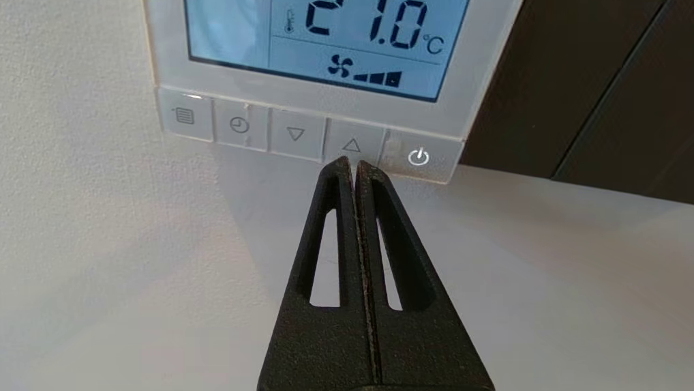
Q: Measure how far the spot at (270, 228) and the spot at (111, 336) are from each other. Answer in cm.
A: 13.1 cm
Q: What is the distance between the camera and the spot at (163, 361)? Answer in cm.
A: 24.6 cm
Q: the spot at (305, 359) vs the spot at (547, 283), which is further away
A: the spot at (547, 283)
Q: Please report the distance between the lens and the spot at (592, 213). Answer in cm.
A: 15.3 cm
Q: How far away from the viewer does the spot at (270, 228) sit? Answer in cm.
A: 17.1 cm
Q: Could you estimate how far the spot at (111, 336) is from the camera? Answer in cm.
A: 23.2 cm
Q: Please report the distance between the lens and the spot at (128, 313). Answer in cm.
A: 21.7 cm
